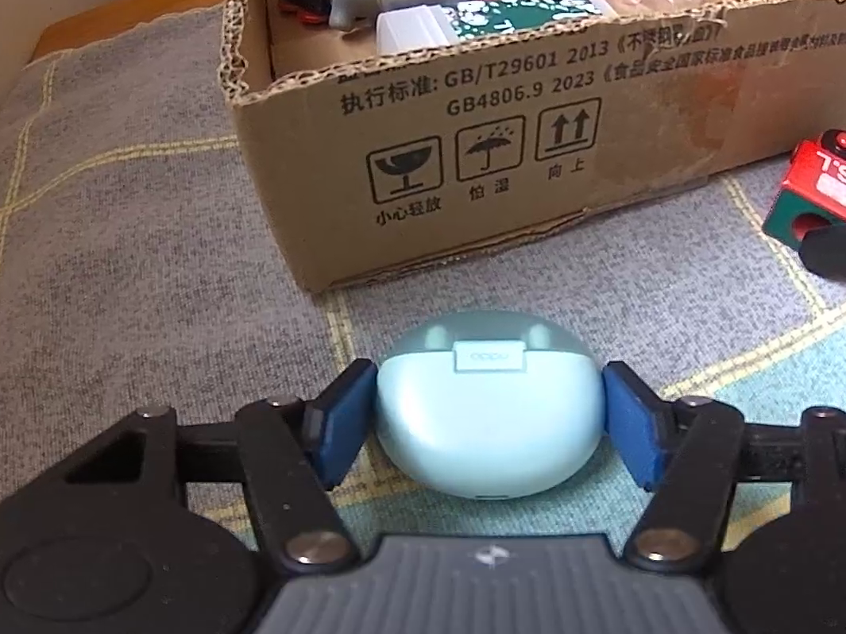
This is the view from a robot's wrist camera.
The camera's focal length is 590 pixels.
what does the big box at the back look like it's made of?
it looks like brown corrugated cardboard.
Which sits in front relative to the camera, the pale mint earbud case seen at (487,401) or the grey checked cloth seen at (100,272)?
the pale mint earbud case
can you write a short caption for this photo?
a gripper closes around a shiny pale mint case in front of an open box on a checked cloth.
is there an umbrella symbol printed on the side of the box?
yes, there's an umbrella symbol printed in the middle of a row of three icons.
